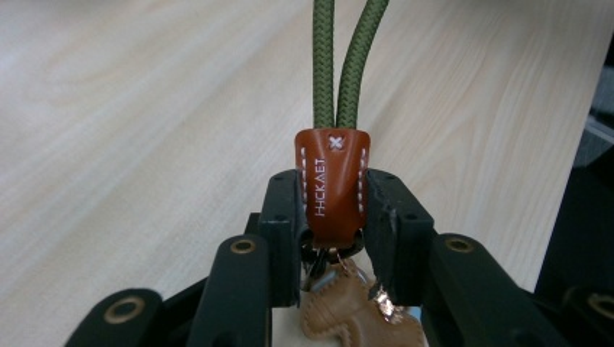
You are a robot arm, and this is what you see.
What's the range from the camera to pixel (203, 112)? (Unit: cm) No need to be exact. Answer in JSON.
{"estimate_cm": 16}
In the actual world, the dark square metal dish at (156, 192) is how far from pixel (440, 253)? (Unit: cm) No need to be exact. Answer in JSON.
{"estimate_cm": null}
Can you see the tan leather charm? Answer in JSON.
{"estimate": true}
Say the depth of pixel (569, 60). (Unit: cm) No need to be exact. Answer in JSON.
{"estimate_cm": 21}
